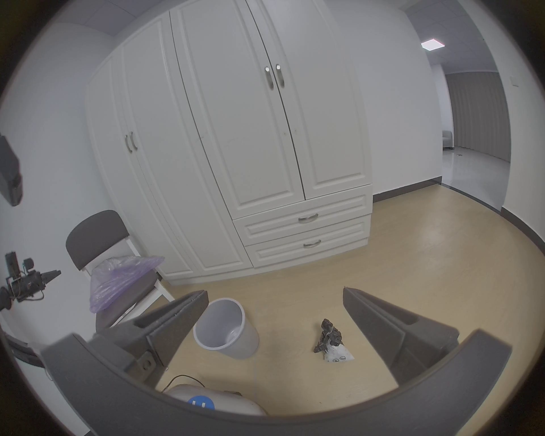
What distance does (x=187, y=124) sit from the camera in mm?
548

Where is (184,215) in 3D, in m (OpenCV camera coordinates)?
(-0.496, -0.019, 0.751)

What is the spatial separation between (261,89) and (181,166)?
0.52 meters

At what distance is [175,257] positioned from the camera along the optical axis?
0.89m

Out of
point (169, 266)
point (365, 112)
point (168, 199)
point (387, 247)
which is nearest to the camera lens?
point (365, 112)

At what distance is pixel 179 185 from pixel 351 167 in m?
0.89

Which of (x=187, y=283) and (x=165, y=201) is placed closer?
(x=165, y=201)

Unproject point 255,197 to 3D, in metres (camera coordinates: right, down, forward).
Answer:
(-0.083, -0.102, 0.729)

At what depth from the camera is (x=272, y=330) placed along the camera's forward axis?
0.61 metres

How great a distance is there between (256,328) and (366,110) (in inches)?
70.22

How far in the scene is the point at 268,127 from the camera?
0.58m

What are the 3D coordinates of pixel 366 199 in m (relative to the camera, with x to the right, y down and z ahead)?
(0.532, -0.107, 0.747)

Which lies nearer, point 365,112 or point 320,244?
point 365,112

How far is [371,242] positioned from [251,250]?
2.743ft

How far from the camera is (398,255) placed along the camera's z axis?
29.33 inches

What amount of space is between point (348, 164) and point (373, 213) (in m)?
0.81

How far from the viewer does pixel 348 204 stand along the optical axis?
75.7 cm

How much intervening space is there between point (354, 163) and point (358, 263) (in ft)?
1.93

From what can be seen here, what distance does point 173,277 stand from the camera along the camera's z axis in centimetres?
98.0

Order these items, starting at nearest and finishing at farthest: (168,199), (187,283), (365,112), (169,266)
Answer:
(365,112)
(168,199)
(169,266)
(187,283)

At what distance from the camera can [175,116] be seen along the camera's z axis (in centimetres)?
52.3

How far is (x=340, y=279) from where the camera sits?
765 millimetres
